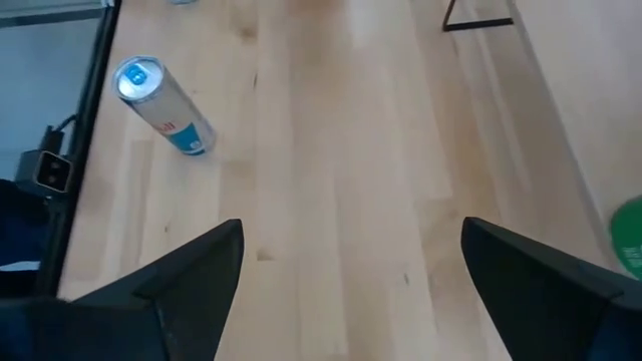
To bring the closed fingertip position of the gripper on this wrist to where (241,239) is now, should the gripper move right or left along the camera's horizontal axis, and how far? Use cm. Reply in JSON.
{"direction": "left", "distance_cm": 3.6}

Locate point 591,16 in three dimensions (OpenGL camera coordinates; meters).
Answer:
(0.235, 0.143, -0.284)

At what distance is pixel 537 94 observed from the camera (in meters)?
0.43

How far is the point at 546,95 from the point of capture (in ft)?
0.87

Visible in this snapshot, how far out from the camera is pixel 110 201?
41.3 centimetres

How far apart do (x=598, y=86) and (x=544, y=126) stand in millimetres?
163

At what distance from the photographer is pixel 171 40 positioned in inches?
19.97

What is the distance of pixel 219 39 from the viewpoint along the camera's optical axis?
500 millimetres

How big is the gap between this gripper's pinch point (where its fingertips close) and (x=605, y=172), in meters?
0.23

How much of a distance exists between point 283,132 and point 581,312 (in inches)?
15.44

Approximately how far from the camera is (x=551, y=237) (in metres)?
0.36

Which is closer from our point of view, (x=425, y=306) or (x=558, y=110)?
(x=558, y=110)

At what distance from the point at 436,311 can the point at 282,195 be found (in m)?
0.21

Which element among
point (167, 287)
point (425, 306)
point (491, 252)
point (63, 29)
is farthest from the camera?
point (63, 29)

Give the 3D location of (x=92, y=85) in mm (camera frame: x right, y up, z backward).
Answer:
(-339, 139, -480)

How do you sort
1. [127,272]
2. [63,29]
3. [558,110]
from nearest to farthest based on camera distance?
[558,110]
[127,272]
[63,29]

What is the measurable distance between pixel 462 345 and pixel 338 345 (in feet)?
0.41

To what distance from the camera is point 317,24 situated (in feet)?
1.63

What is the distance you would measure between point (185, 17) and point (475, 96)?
45.9 cm

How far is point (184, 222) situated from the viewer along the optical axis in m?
0.40

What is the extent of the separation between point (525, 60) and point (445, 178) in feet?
0.71

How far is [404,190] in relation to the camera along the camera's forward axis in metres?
0.39

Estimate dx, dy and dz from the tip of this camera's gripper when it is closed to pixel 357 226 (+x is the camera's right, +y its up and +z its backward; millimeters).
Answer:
(30, -35, -271)

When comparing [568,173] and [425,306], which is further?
[568,173]

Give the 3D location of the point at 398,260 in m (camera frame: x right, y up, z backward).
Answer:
(0.084, -0.089, -0.363)

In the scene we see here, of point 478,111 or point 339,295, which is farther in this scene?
point 478,111

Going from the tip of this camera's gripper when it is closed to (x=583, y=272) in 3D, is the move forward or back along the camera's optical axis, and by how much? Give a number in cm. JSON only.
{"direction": "back", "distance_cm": 3.8}
